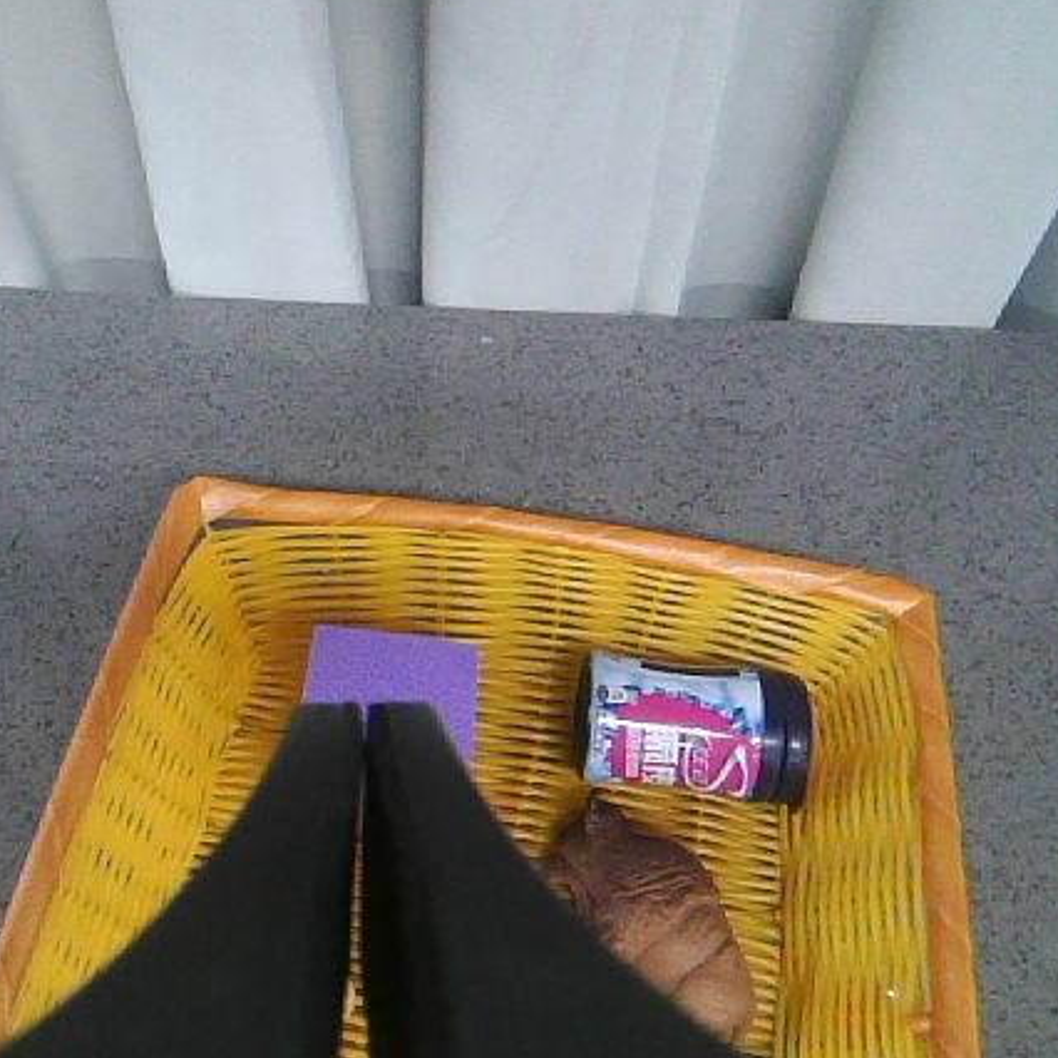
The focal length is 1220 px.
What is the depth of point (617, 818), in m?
0.437
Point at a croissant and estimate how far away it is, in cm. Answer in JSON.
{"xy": [637, 885], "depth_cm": 41.5}
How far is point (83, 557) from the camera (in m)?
0.538
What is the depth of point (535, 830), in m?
0.456
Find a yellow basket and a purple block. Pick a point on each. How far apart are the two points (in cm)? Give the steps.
Yellow basket: at (848, 885), depth ≈ 41.3 cm
Purple block: at (361, 666), depth ≈ 42.7 cm
Gap in the image plane ≈ 17.8 cm
Depth gap = 42.7 - 41.3 = 1.4 cm
Total distance = √(gap in the image plane² + depth gap²) = √(17.8² + 1.4²) = 17.9 cm
